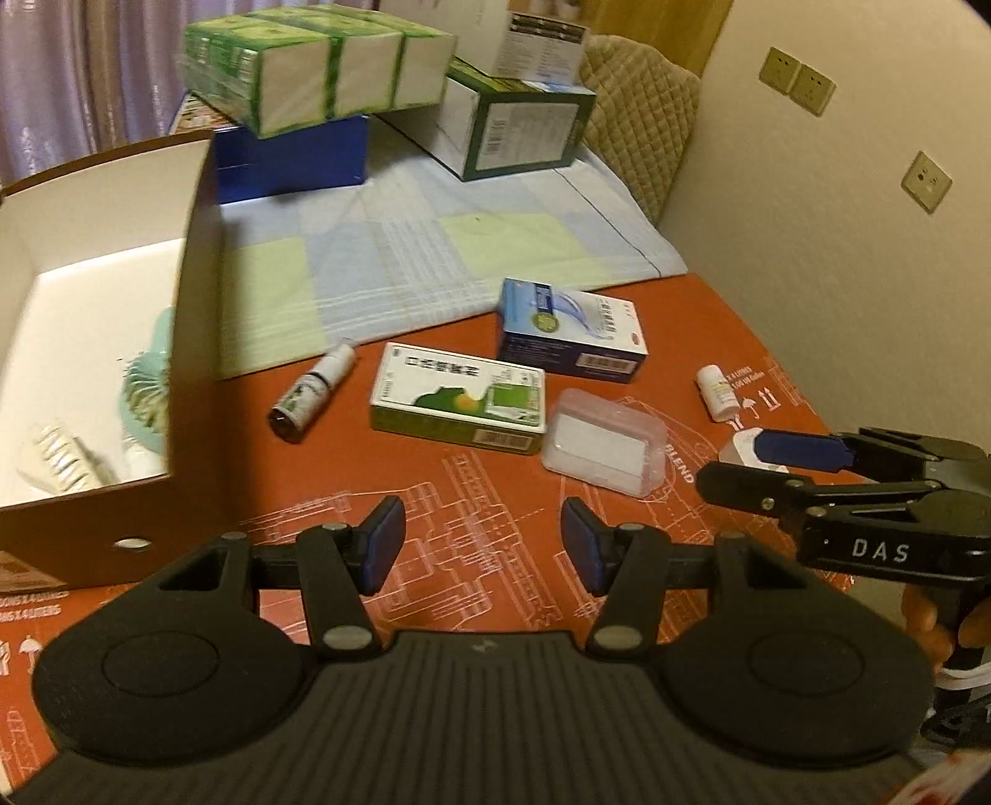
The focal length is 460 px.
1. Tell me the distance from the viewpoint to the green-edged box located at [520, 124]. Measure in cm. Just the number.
50.7
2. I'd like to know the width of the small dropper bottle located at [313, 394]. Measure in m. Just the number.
0.026
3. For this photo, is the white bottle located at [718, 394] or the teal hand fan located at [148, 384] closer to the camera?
teal hand fan
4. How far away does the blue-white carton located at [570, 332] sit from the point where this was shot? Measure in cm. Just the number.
35.4
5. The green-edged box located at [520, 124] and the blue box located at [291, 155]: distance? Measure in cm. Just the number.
27.9
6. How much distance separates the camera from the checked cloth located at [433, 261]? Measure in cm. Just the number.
42.6
